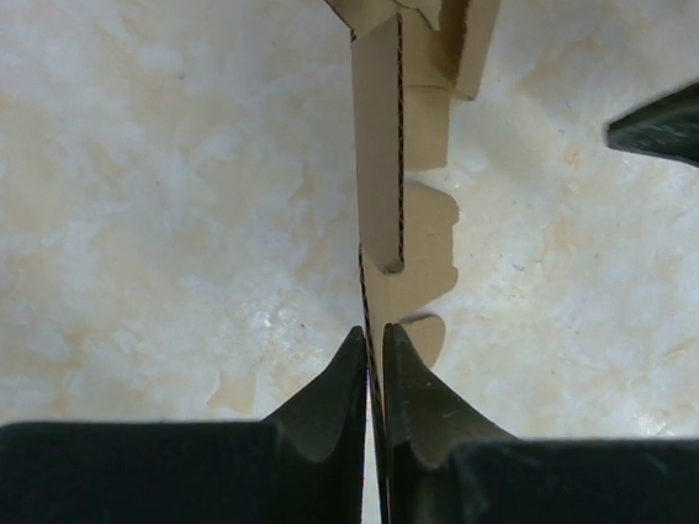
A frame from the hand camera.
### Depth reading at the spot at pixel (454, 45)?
11.4in

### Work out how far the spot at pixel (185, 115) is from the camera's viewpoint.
12.4in

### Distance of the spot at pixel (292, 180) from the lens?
12.6in

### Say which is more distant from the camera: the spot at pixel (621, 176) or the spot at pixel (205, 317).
The spot at pixel (205, 317)

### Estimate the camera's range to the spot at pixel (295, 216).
12.8in

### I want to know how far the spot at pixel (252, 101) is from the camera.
12.2in

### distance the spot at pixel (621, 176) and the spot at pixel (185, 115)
10.1in

